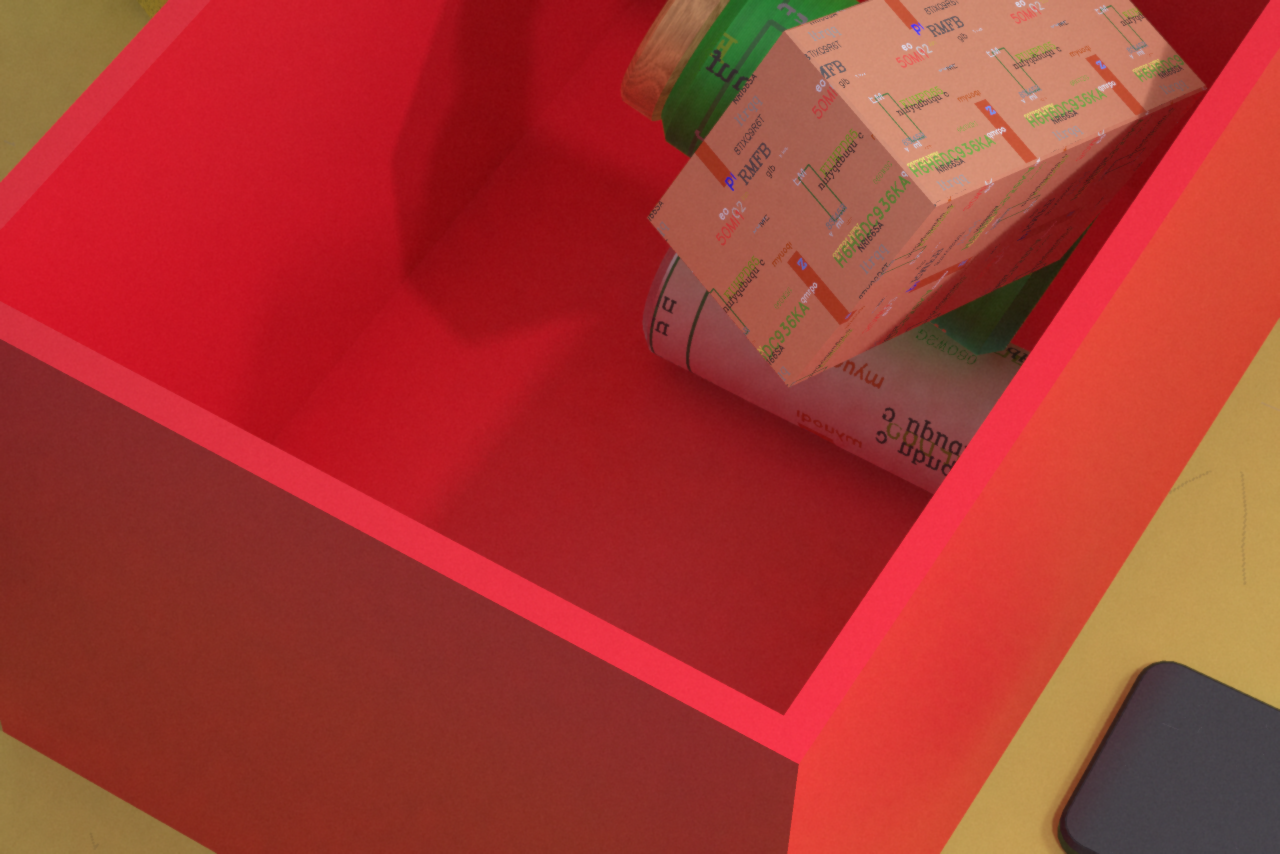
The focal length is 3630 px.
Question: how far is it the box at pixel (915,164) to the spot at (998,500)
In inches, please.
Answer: ~3.5 inches

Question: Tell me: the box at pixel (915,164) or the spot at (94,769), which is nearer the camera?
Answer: The box at pixel (915,164)

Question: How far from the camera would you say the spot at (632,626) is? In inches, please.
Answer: ~44.0 inches

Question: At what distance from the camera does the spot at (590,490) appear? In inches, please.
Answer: ~45.2 inches

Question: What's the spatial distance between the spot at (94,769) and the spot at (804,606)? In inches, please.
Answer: ~8.8 inches

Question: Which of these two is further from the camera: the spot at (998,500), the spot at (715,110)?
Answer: The spot at (715,110)

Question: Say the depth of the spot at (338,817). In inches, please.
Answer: ~39.6 inches

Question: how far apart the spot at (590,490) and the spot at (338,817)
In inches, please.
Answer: ~7.1 inches

